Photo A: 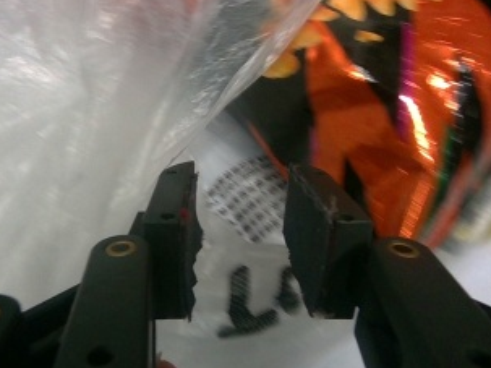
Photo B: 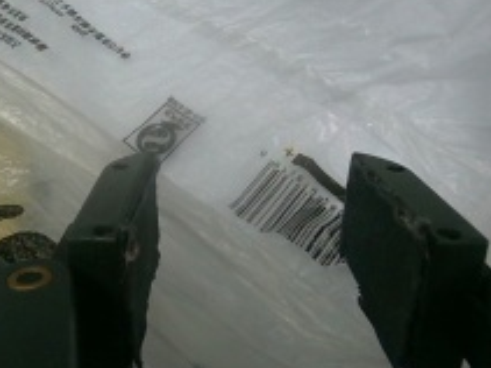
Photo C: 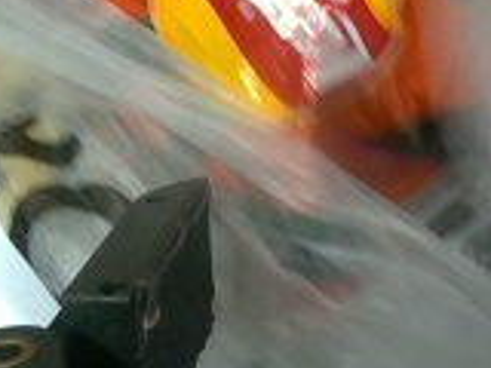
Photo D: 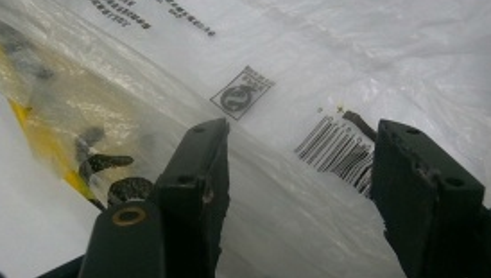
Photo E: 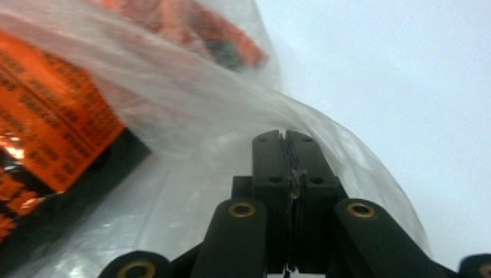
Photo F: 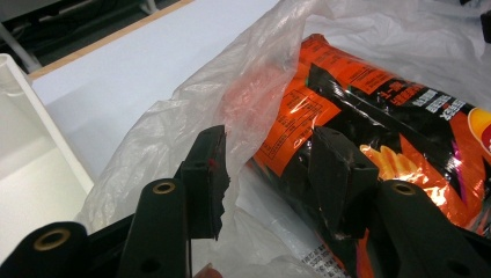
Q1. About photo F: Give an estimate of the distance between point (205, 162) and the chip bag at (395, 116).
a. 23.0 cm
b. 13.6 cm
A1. b

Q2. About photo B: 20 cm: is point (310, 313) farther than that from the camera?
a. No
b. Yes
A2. a

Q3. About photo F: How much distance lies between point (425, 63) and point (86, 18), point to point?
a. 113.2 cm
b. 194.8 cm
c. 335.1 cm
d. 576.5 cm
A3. b

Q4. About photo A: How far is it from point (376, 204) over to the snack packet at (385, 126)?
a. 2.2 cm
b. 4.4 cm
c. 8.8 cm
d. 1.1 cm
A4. a

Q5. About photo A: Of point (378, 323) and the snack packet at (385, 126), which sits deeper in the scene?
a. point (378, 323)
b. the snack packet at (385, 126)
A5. b

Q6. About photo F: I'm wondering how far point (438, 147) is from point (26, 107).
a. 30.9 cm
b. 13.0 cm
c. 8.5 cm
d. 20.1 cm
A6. a

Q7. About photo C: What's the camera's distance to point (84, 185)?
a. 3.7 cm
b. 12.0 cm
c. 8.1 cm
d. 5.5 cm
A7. b

